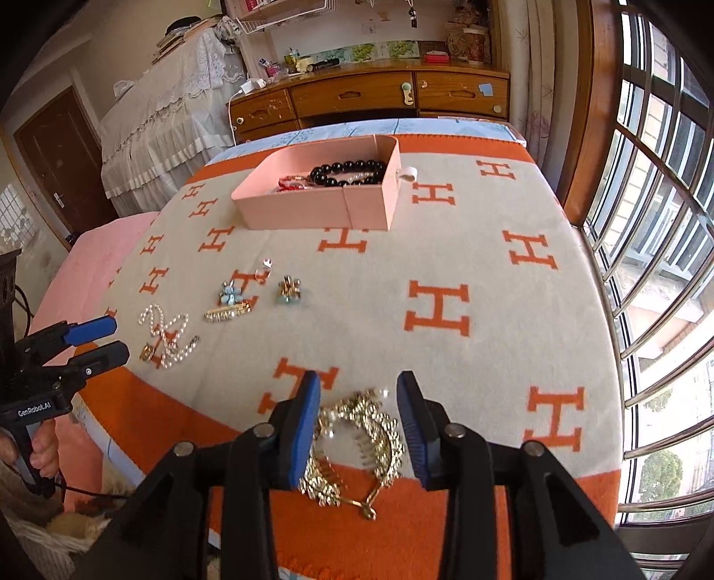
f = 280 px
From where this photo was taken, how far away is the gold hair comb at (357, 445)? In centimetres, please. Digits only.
14.9
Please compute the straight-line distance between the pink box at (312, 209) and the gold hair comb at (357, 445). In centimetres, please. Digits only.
20.9
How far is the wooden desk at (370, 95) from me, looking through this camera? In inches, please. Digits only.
31.1
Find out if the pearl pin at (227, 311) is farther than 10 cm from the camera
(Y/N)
Y.
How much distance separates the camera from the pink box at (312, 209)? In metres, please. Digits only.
0.250
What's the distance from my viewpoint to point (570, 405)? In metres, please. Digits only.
0.131
